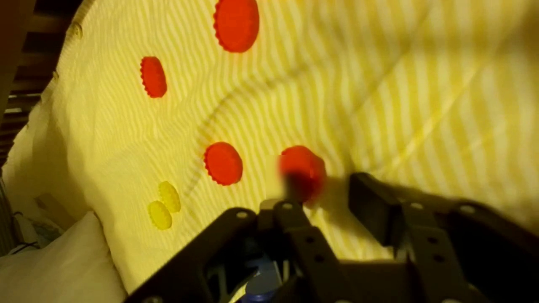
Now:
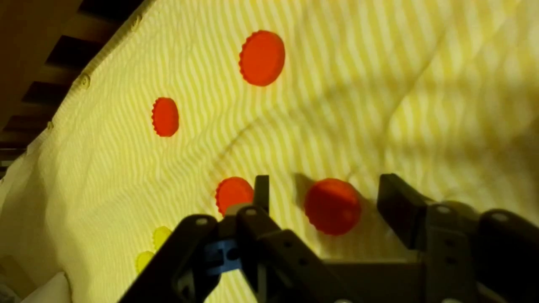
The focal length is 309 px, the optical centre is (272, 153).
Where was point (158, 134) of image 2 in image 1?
[149, 94]
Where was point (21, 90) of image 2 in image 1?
[18, 42]
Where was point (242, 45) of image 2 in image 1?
[216, 5]
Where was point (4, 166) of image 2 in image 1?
[26, 111]
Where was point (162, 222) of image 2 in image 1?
[165, 178]
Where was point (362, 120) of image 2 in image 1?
[335, 99]
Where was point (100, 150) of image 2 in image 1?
[101, 106]
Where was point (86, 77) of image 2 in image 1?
[77, 26]
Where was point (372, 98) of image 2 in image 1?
[346, 76]
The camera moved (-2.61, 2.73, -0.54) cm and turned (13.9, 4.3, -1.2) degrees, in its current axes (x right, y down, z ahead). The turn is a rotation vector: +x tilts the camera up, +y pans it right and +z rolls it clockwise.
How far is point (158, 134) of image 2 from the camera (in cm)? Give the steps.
Same point in image 1: (149, 94)
Lens distortion: small
Without the rotation = (149, 94) rotated by (-13.9, -4.3, 1.2) degrees = (124, 166)
Shift in x = 124 - 158 = -34 px
Pixels from centre = 124 - 272 = -148 px
Depth = (focal length · move right - pixels from centre · move ahead) / shift = (309 · (-2.61) - (-148) · (-0.54)) / (-34) = (-806.49 - 79.92) / (-34) = -886.41 / (-34) = 26.1 cm
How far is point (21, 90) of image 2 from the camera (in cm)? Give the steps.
Same point in image 1: (18, 42)
Lens distortion: small
Without the rotation = (18, 42) rotated by (-13.9, -4.3, 1.2) degrees = (-5, 111)
Shift in x = -5 - 21 = -26 px
Pixels from centre = -5 - 272 = -277 px
Depth = (focal length · move right - pixels from centre · move ahead) / shift = (309 · (-2.61) - (-277) · (-0.54)) / (-26) = (-806.49 - 149.58) / (-26) = -956.07 / (-26) = 36.8 cm
